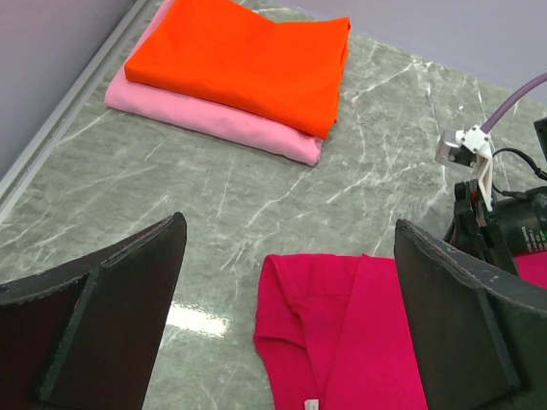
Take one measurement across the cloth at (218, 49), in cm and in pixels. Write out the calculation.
Actual size ≈ 24.2 cm
Endpoints: (152, 33), (341, 80)
Size in the image = √((341 − 152)² + (80 − 33)²) = 195 px
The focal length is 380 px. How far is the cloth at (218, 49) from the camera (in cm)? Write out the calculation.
Depth = focal length × actual size ÷ size in the image = 380 × 24.2 ÷ 195 = 47.2 cm
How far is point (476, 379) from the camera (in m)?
0.079
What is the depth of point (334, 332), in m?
0.377
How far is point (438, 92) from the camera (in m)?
0.620
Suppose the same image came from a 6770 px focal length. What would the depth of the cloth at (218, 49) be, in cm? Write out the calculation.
Depth = focal length × actual size ÷ size in the image = 6770 × 24.2 ÷ 195 = 840.2 cm
